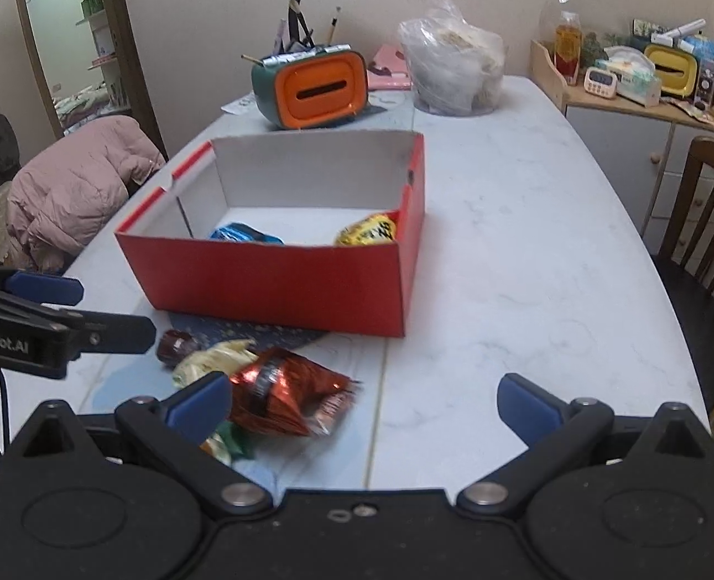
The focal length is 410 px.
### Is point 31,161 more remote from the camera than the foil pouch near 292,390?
yes

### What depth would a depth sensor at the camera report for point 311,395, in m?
0.291

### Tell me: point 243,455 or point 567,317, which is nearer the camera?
point 243,455

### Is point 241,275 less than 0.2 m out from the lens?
no

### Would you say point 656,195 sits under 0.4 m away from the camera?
no

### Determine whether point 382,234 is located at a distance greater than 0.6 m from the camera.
no

